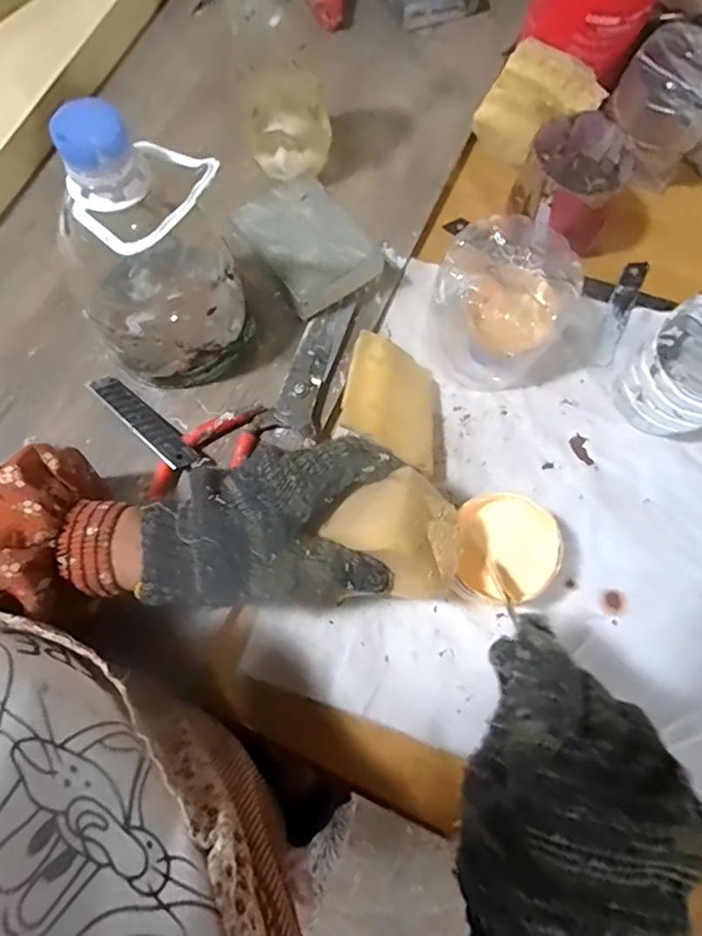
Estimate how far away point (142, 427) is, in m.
0.388
